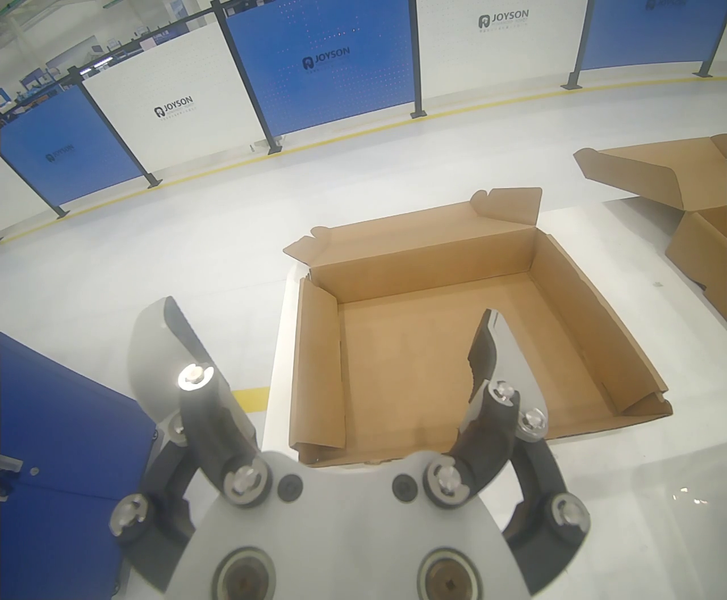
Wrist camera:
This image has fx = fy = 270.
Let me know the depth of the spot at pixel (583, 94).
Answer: Roughly 2189 mm from the viewpoint.
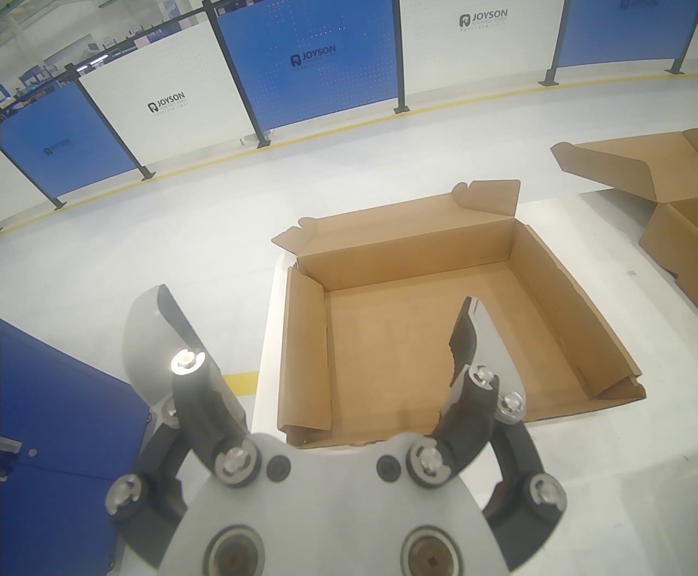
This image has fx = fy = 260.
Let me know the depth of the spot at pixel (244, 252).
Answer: Roughly 1697 mm from the viewpoint.
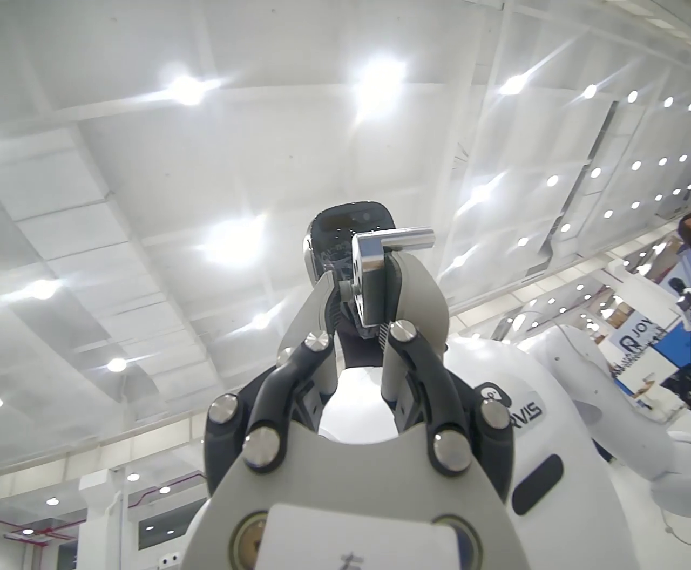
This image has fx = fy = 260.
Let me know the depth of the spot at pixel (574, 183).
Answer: Roughly 5211 mm from the viewpoint.
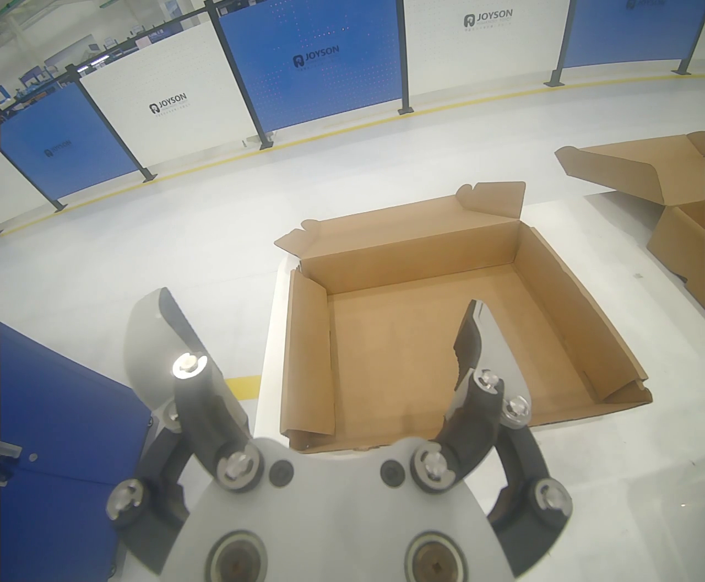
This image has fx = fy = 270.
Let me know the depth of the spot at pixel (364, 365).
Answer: Roughly 329 mm from the viewpoint.
